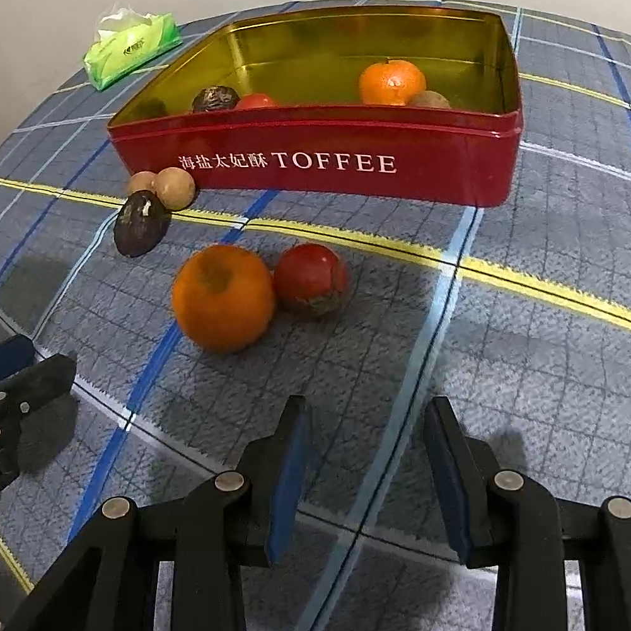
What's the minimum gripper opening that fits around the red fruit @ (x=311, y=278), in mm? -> Roughly 29 millimeters
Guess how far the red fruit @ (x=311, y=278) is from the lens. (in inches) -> Roughly 5.4 inches
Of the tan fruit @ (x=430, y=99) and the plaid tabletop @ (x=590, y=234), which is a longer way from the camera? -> The tan fruit
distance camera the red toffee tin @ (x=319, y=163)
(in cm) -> Roughly 17.6 centimeters
